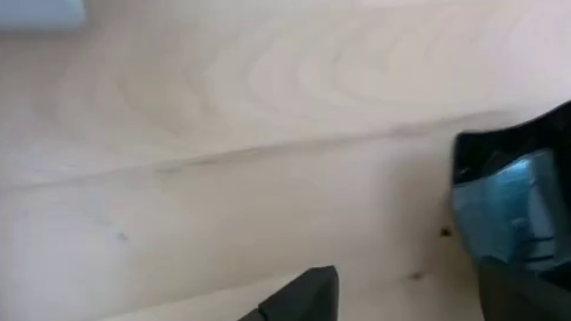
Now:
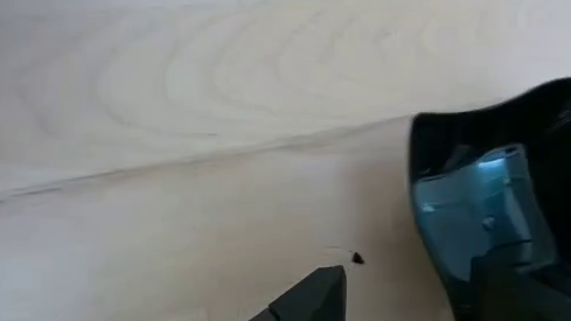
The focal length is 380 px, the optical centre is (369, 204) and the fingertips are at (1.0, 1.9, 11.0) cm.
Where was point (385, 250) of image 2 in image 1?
[431, 234]
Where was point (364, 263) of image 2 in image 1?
[412, 243]
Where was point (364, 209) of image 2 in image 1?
[413, 198]
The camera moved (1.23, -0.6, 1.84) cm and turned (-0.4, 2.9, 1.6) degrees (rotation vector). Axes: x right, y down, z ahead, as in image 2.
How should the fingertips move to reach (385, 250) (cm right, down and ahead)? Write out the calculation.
In image 1: (431, 234)
Lens distortion: small
Corrected for the turn = (431, 234) rotated by (0.4, -2.9, -1.6) degrees = (412, 230)
Parallax in x = 412 - 385 = 27 px
Pixels from centre = 412 - 369 = 43 px
Depth = (focal length · move right - pixels from centre · move ahead) / parallax = (380 · 1.23 - 43 · 1.84) / 27 = (467.4 - 79.12) / 27 = 388.28 / 27 = 14.4 cm
Right of the camera = (x - centre x) · depth / focal length = (385 - 369) · 14.4 / 380 = 0.6 cm
Down from the camera = (y - centre y) · depth / focal length = (250 - 204) · 14.4 / 380 = 1.7 cm
Offset = (right, down, depth) - fingertips = (0.6, 1.7, 14.4) - (1.0, 1.9, 11.0) = (-0.4, -0.2, 3.4) cm
If I closed now, would that point be between the fingertips? no
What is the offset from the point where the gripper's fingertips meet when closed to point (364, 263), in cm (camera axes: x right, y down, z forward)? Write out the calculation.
In image 1: (412, 243)
Lens distortion: small
Corrected for the turn = (412, 243) rotated by (0.4, -2.9, -1.6) degrees = (394, 239)
Parallax in x = 394 - 364 = 30 px
Pixels from centre = 394 - 369 = 25 px
Depth = (focal length · move right - pixels from centre · move ahead) / parallax = (380 · 1.23 - 25 · 1.84) / 30 = (467.4 - 46) / 30 = 421.4 / 30 = 14.0 cm
Right of the camera = (x - centre x) · depth / focal length = (364 - 369) · 14.0 / 380 = -0.2 cm
Down from the camera = (y - centre y) · depth / focal length = (263 - 204) · 14.0 / 380 = 2.2 cm
Offset = (right, down, depth) - fingertips = (-0.2, 2.2, 14.0) - (1.0, 1.9, 11.0) = (-1.2, 0.3, 3.0) cm
If I closed now, would that point be between the fingertips? no
